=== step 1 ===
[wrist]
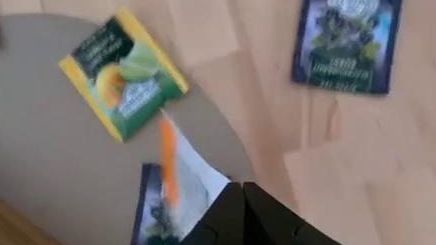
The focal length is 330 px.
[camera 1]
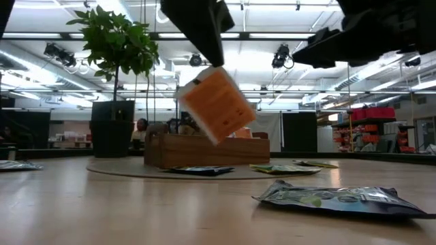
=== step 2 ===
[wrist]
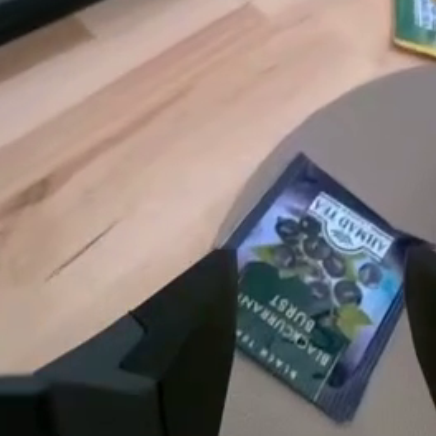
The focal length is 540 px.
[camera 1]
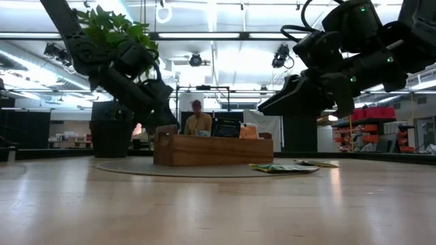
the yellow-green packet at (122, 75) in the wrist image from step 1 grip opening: 6.5 cm
